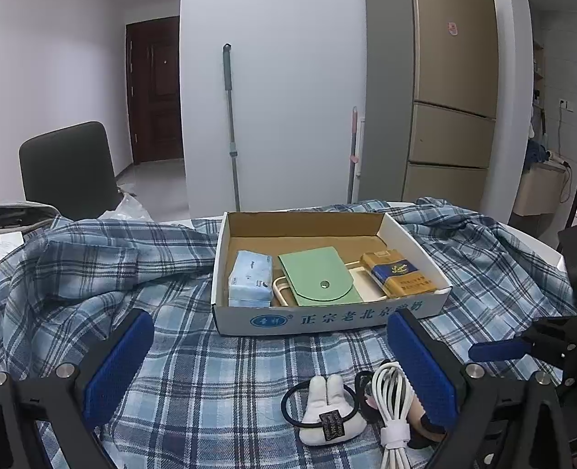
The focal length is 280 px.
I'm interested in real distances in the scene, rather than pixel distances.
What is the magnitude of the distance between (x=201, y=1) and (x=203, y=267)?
1.353 meters

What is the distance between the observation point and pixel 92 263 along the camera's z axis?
243mm

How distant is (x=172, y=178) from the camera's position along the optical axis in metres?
3.058

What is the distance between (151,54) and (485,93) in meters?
3.884

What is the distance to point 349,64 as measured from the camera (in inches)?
48.67

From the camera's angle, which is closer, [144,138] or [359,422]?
[359,422]

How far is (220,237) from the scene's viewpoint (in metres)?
0.312

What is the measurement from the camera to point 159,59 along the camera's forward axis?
298.9 centimetres

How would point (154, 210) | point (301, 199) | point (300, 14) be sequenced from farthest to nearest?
point (154, 210) > point (301, 199) > point (300, 14)

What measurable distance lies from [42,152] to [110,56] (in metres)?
2.958

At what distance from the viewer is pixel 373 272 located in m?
0.304

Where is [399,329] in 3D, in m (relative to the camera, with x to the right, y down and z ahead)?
(0.044, 0.037, 0.100)

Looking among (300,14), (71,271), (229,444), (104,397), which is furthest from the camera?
(300,14)

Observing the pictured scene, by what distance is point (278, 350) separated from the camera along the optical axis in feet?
0.774

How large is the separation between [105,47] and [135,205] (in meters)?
3.417

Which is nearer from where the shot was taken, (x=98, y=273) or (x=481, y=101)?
(x=98, y=273)

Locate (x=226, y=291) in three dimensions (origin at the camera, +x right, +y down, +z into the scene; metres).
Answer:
(-0.062, 0.057, 0.272)

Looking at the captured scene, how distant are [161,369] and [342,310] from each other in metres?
0.164

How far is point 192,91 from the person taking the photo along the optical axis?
1165 millimetres

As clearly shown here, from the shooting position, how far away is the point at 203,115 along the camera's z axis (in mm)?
1232

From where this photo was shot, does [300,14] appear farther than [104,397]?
Yes

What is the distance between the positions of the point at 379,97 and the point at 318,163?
1.592ft

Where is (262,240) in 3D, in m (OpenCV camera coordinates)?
(-0.036, 0.009, 0.391)
